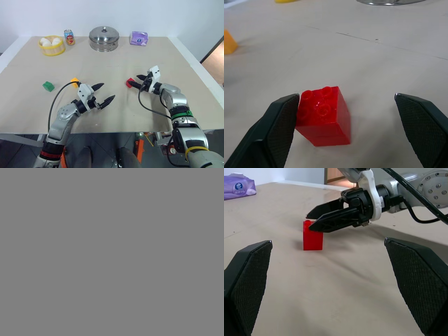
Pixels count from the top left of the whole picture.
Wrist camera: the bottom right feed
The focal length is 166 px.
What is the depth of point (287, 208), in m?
0.466
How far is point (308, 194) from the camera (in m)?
0.629
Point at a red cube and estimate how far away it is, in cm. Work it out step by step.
Pixel: (312, 236)
Opposite edges: (303, 235), (323, 235)
Span in pixels = 323 − 303 = 20 px
Physical span ≈ 3.2 cm
Depth = focal length × physical span ÷ span in pixels = 166 × 3.2 ÷ 20 = 26.6 cm
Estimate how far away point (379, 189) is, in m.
0.264
